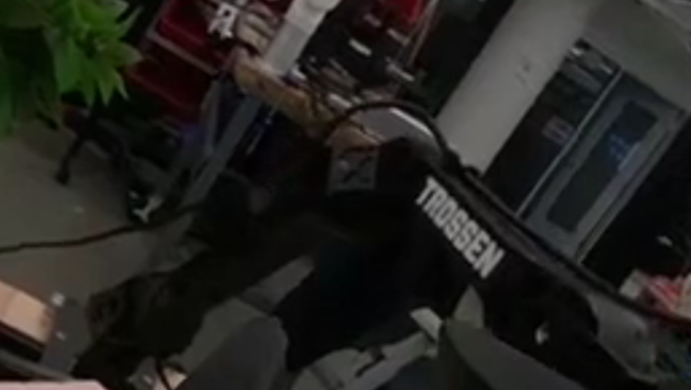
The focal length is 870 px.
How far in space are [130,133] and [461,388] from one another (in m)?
4.466

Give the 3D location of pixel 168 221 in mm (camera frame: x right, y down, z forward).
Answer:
(-755, 115, 3632)

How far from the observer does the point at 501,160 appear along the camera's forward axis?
594.0 centimetres

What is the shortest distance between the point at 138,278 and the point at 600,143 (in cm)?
543.9

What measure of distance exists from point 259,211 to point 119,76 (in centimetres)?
14.8

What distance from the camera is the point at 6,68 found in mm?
537

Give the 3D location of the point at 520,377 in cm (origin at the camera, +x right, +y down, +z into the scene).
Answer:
(1.7, 1.8, 8.8)

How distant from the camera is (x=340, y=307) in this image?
2.460 metres

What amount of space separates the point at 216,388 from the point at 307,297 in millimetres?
2445

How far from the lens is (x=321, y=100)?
276.4 centimetres

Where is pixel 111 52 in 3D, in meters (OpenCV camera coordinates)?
(-0.169, -0.102, 0.618)

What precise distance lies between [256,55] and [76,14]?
7.401 ft

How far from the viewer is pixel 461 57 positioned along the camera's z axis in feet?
19.227

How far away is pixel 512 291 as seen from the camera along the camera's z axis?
1.551ft

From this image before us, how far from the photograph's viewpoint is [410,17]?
4.766m

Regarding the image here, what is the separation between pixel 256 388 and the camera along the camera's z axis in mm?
83

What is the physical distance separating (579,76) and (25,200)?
3.819 m

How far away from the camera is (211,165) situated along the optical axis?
112.68 inches
